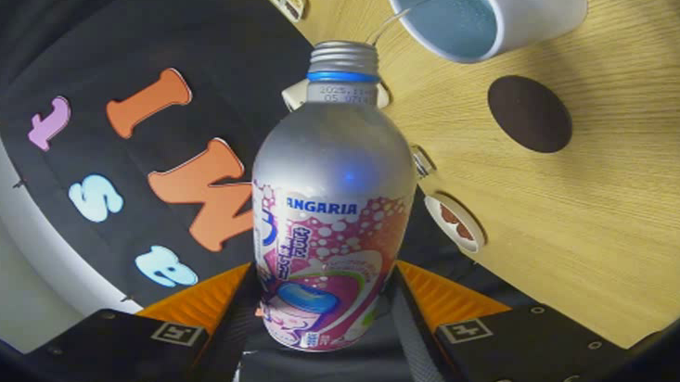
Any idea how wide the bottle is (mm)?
approximately 58 millimeters
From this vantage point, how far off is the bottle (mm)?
approximately 94 millimeters
